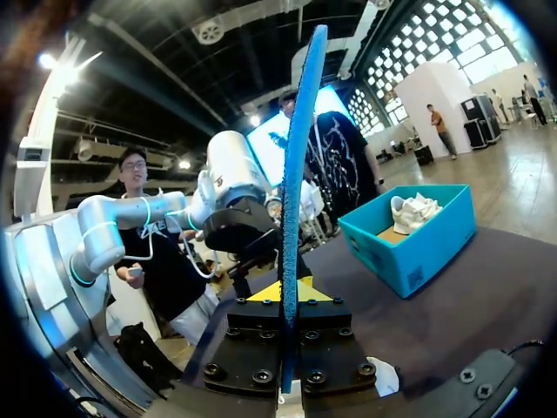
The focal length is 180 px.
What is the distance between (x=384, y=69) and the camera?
4.357 metres

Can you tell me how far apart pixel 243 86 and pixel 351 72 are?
14.445 ft

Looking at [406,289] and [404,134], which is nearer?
[406,289]

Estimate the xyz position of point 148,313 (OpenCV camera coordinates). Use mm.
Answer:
(-2214, 1551, 1880)

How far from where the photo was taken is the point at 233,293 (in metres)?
0.825

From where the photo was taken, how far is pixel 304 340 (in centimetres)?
6.4

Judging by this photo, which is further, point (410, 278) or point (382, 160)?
point (382, 160)

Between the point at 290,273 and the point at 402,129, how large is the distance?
24.173 feet

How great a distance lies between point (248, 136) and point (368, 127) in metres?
6.624

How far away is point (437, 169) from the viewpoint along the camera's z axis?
3.382 m

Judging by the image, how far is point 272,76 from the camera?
457.7 cm

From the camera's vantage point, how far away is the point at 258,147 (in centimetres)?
179.3

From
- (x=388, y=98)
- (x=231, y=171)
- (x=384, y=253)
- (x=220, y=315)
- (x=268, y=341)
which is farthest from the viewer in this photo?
(x=388, y=98)

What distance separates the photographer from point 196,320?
80.5cm

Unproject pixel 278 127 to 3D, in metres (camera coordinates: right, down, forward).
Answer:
(-0.117, -0.857, 1.674)

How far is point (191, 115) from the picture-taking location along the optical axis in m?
4.473

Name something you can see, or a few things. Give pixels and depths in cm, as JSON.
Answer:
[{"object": "insole", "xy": [302, 131], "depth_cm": 6.7}]

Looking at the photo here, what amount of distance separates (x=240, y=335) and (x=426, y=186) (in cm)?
62.2
